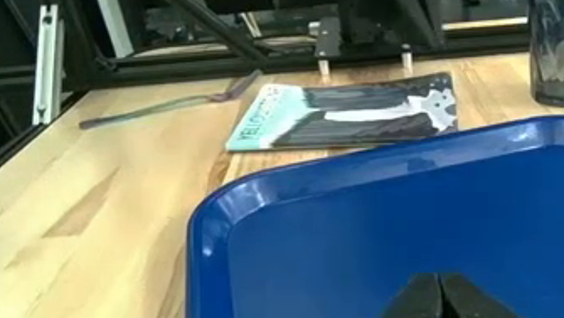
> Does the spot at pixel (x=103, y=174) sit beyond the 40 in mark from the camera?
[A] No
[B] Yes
A
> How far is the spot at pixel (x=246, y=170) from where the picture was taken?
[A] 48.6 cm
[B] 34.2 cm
A
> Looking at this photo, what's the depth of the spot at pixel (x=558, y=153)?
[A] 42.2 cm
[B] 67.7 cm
A
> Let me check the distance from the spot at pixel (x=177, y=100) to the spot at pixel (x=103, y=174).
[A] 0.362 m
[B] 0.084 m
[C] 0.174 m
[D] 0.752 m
C
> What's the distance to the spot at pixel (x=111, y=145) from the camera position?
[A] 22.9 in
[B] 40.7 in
A
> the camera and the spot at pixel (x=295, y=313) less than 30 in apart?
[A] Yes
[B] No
A
